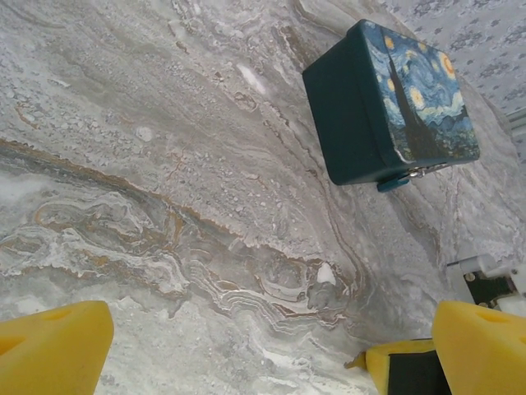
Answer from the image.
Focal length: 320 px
> Seen from the wrist camera, if the gripper carried a box over to the padlock, which way would the gripper move, right or left?
Right
> If the gripper must move away from the padlock, should it shift right or left in this view?
Left
